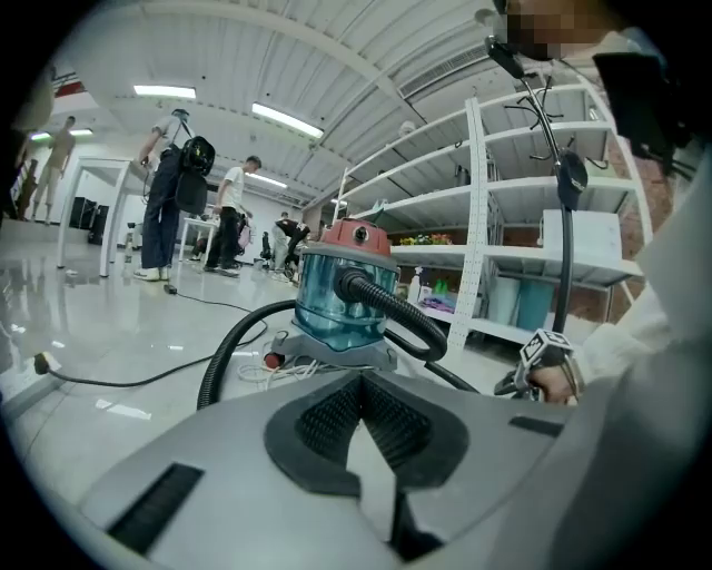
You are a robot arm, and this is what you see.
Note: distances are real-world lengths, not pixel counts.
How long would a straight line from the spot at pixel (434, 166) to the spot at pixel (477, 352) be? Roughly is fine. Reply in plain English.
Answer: Around 157cm, point to point.
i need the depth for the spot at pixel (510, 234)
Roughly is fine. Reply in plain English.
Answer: That's 119cm.
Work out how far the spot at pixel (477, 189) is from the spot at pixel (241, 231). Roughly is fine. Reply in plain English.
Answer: roughly 397cm
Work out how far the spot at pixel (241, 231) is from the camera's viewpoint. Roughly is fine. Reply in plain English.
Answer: Estimated at 309cm.
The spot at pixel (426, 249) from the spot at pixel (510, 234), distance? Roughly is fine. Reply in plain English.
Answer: Just about 89cm.
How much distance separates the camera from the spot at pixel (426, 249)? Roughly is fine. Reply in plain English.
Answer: Its depth is about 115cm.
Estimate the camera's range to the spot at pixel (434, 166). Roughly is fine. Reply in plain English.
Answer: The depth is 131cm.
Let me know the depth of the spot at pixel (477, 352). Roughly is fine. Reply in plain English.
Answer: The camera is 86cm from the spot at pixel (477, 352).
